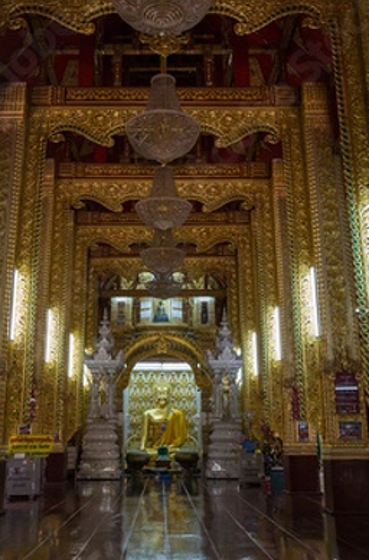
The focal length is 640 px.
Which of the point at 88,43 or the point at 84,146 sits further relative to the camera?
the point at 84,146

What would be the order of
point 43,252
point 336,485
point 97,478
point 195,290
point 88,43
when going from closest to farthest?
point 336,485 → point 88,43 → point 43,252 → point 97,478 → point 195,290

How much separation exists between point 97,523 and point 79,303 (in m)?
10.7

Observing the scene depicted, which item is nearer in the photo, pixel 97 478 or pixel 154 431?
pixel 97 478

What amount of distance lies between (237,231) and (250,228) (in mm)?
404

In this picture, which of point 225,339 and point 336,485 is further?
point 225,339

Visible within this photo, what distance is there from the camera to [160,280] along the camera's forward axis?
1854cm

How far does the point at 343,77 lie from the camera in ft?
27.9

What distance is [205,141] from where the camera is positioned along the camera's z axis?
16.7 m

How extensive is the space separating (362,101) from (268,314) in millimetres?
8085

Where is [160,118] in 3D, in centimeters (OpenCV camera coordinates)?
(-34, -230, 896)

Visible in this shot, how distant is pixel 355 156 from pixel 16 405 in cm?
652

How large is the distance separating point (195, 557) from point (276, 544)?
4.02ft

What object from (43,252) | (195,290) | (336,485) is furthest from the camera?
(195,290)

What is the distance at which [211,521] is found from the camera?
9.11 metres

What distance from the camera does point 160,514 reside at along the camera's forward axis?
9925 millimetres

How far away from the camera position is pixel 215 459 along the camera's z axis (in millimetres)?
18518

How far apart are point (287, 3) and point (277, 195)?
6.57m

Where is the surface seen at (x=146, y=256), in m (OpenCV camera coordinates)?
(-0.91, -0.55, 15.18)

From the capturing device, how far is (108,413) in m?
19.5

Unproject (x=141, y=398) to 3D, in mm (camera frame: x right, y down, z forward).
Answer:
(-1721, 4734, 26018)

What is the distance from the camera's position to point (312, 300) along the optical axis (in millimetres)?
11084

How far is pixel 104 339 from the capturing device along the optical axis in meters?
20.3
